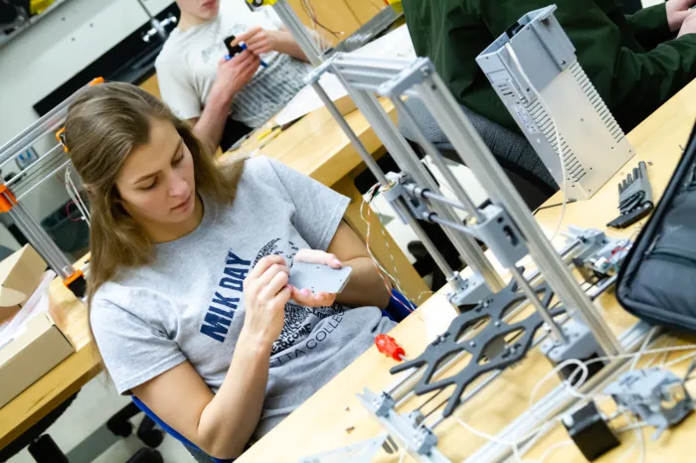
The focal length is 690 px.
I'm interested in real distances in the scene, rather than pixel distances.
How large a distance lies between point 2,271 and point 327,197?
1153 millimetres

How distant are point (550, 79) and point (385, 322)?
1.85 ft

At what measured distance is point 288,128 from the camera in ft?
7.65

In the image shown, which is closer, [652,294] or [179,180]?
[652,294]

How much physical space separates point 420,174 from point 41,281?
1.68 m

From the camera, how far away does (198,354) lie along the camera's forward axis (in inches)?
52.1

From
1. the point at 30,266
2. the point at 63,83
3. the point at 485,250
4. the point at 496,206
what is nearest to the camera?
the point at 496,206

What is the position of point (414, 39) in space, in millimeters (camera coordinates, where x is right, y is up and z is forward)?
(154, 448, 1617)

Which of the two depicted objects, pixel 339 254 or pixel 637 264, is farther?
pixel 339 254

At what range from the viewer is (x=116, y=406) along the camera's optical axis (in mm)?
3281

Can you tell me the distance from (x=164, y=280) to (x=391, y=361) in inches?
19.8

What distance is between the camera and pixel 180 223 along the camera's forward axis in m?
1.42

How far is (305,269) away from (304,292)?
0.23ft

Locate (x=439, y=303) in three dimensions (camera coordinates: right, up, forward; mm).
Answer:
(154, -121, 1163)

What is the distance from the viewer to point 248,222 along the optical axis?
4.74 feet

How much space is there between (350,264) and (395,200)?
563 millimetres

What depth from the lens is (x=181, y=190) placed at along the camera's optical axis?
4.31ft

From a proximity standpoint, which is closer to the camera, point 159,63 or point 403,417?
point 403,417

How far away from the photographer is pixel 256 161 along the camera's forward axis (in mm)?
1555

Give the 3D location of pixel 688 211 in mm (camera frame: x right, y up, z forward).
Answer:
(434, 26, 884)

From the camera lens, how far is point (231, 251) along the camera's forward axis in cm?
140

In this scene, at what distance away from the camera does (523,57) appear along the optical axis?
110cm

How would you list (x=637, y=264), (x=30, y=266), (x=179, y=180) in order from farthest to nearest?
(x=30, y=266) → (x=179, y=180) → (x=637, y=264)
